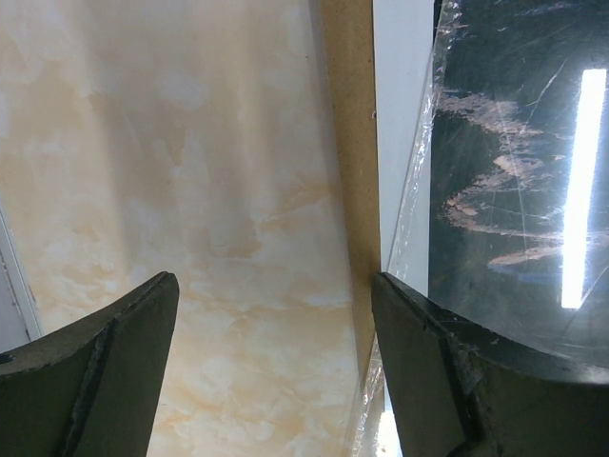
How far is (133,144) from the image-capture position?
147mm

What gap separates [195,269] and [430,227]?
9.0 cm

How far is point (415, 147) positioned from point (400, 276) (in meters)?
0.047

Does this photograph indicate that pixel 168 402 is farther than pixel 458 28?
Yes

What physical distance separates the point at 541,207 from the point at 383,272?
0.055 m

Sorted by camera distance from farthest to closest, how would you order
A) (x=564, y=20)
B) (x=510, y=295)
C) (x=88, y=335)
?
(x=510, y=295) → (x=564, y=20) → (x=88, y=335)

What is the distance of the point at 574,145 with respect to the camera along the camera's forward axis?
131mm

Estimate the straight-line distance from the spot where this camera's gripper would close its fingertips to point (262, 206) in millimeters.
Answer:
28

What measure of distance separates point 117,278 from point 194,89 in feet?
0.281

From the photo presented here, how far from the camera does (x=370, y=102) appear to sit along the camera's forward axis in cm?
13.3

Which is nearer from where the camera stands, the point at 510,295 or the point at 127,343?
the point at 127,343

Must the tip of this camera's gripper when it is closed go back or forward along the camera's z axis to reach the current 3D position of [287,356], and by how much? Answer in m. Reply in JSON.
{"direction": "forward", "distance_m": 0.024}

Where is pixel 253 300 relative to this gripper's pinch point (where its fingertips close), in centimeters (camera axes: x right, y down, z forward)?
(-0.9, 1.0, 1.6)

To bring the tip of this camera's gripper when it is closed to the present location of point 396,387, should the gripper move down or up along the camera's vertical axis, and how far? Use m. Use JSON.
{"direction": "down", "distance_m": 0.028}

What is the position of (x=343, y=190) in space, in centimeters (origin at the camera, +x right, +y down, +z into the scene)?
(1.3, -1.3, 14.4)

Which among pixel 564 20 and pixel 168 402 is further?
pixel 168 402

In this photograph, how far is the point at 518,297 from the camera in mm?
150

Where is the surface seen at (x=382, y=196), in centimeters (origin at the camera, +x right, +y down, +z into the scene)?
(2.6, -1.1, 14.3)

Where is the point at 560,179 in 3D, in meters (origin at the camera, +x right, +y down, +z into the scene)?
(0.080, -0.015, 0.135)

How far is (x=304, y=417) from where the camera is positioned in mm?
183

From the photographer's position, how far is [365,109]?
13.4cm

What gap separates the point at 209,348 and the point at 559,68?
0.526ft

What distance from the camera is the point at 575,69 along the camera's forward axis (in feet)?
0.406

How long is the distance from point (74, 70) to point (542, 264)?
17.7 cm

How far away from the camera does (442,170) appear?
0.452 feet

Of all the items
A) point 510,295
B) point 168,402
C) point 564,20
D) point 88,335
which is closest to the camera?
point 88,335

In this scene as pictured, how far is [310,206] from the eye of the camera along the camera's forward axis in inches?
5.83
